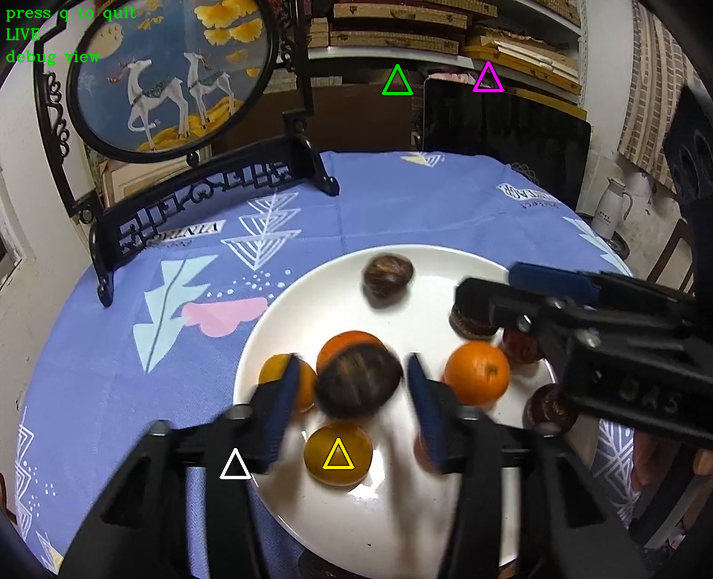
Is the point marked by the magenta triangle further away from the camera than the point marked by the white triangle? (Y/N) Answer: Y
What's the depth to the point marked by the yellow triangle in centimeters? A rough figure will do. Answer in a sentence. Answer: Looking through the camera, the point marked by the yellow triangle is about 12 centimetres away.
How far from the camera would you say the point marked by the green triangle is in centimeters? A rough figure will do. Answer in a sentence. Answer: The range from the camera to the point marked by the green triangle is 87 centimetres.
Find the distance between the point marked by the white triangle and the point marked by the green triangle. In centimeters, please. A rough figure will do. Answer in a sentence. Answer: The point marked by the green triangle lies at a distance from the point marked by the white triangle of about 125 centimetres.
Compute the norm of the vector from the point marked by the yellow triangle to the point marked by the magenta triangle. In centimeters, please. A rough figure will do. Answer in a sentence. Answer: The point marked by the yellow triangle and the point marked by the magenta triangle sit about 146 centimetres from each other.
